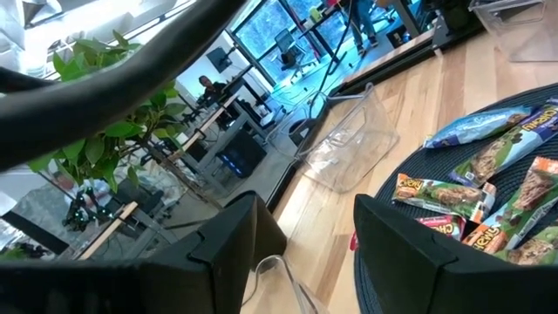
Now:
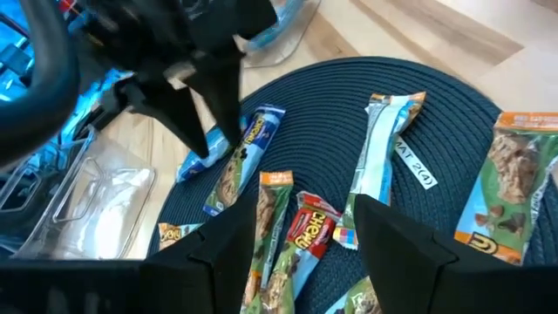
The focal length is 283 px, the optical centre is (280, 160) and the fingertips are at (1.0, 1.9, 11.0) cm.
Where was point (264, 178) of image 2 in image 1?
[540, 163]
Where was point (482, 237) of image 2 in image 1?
out of view
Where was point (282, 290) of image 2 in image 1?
[543, 254]
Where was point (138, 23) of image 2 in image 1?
out of view
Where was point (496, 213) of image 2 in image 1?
out of view
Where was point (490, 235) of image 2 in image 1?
out of view
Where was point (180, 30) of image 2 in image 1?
out of view
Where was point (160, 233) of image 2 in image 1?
[399, 180]
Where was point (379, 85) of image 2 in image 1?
out of view
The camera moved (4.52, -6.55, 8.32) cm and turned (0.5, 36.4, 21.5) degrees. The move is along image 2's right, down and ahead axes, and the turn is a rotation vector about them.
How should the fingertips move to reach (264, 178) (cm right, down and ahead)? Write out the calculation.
Match in image 1: (540, 163)
Lens distortion: small
With the camera's turn undone = (540, 163) rotated by (-0.5, -36.4, -21.5) degrees = (302, 122)
Parallax in y = 122 - 178 = -56 px
Pixels from centre = 122 - 160 = -38 px
Depth = (focal length · move down - pixels from centre · move ahead) / parallax = (283 · (-6.55) - (-38) · 8.32) / (-56) = (-1853.65 - (-316.16)) / (-56) = -1537.49 / (-56) = 27.5 cm
Right of the camera = (x - centre x) · depth / focal length = (264 - 280) · 27.5 / 283 = -1.6 cm
Down from the camera = (y - centre y) · depth / focal length = (178 - 160) · 27.5 / 283 = 1.7 cm
From the fingertips = (right, down, depth) - fingertips = (-1.6, 1.7, 27.5) - (1.0, 1.9, 11.0) = (-2.6, -0.2, 16.5) cm
Between the fingers? no
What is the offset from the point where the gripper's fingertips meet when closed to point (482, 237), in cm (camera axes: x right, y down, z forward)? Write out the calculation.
Match in image 1: out of view, so can't triangulate
Estimated depth ≈ 13.8 cm
Right of the camera ≈ 10.0 cm
Down from the camera ≈ 3.8 cm
From the fingertips = (right, down, depth) - fingertips = (10.0, 3.8, 13.8) - (1.0, 1.9, 11.0) = (9.0, 1.9, 2.8) cm
Between the fingers? no
